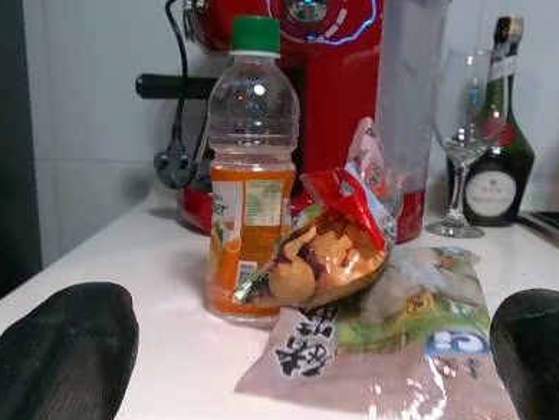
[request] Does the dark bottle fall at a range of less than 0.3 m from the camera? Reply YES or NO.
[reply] NO
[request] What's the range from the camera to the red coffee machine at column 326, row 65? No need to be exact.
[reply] around 0.58 m
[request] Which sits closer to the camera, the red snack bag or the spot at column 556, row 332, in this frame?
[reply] the spot at column 556, row 332
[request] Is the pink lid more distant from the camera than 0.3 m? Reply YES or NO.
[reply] not in frame
